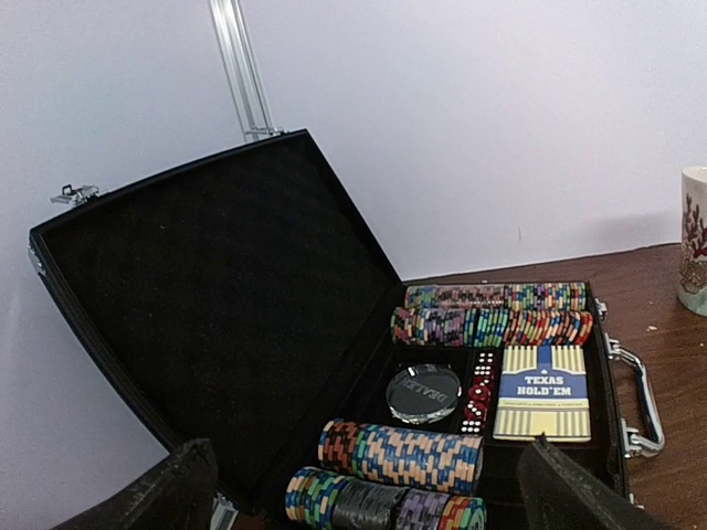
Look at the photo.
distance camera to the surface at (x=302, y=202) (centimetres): 34.1
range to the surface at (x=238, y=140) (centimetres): 42.4
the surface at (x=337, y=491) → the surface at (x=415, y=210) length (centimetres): 37.0
